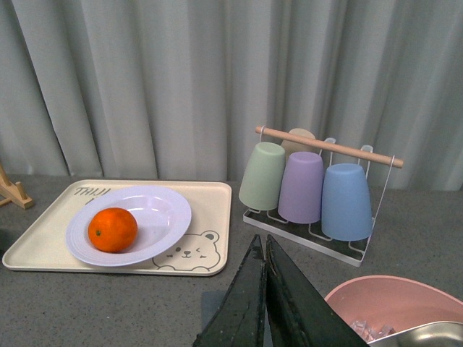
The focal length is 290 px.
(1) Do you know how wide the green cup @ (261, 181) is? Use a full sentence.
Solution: To fit around the green cup @ (261, 181), the fingers should spread 6.8 cm.
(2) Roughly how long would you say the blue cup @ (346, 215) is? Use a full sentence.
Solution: The longest measurement of the blue cup @ (346, 215) is around 11.9 cm.
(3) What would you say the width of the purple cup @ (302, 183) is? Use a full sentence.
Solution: For the purple cup @ (302, 183), the width is 6.6 cm.
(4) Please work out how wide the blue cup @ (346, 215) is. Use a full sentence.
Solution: The width across the blue cup @ (346, 215) works out to 7.1 cm.
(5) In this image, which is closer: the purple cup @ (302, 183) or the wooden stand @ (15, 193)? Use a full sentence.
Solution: Between the purple cup @ (302, 183) and the wooden stand @ (15, 193), the lens is nearest to the purple cup.
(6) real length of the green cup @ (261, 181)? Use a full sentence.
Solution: The longest visible dimension of the green cup @ (261, 181) is 12.3 cm.
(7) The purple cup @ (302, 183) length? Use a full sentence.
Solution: The estimate for the length of the purple cup @ (302, 183) is 12.0 cm.
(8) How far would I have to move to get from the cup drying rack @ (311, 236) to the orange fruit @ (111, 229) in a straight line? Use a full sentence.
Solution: Taking depth into account, the cup drying rack @ (311, 236) and the orange fruit @ (111, 229) are 34.7 cm apart.
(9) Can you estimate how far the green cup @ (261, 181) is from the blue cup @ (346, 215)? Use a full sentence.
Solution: From the blue cup @ (346, 215) to the green cup @ (261, 181) it is 14.9 cm.
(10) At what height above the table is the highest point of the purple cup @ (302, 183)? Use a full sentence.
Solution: Measured up from the table, the highest point of the purple cup @ (302, 183) is at 16.3 cm.
